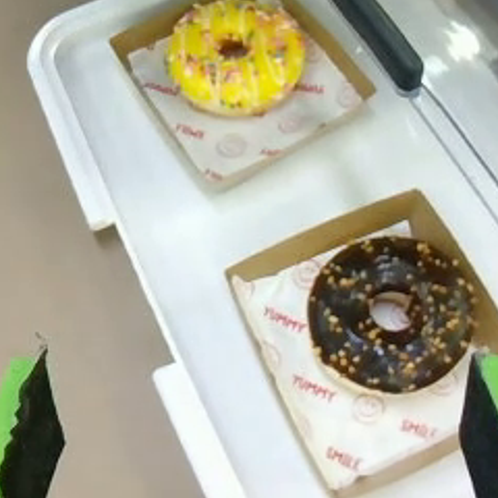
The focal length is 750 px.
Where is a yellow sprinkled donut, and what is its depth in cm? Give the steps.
Pixel: (235, 50)
Edges: (167, 57), (303, 57)
Apparent size = 303 − 167 = 136 px
Physical size ≈ 9.3 cm
Distance from the camera = focal length × physical size ÷ apparent size = 750 × 9.3 ÷ 136 = 51.3 cm
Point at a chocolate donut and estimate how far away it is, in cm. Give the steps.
Pixel: (397, 268)
Edges: (308, 315), (476, 315)
Apparent size = 476 − 308 = 168 px
Physical size ≈ 9.4 cm
Distance from the camera = focal length × physical size ÷ apparent size = 750 × 9.4 ÷ 168 = 42.0 cm
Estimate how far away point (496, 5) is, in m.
0.334
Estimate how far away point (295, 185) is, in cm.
47.7
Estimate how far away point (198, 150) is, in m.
0.490
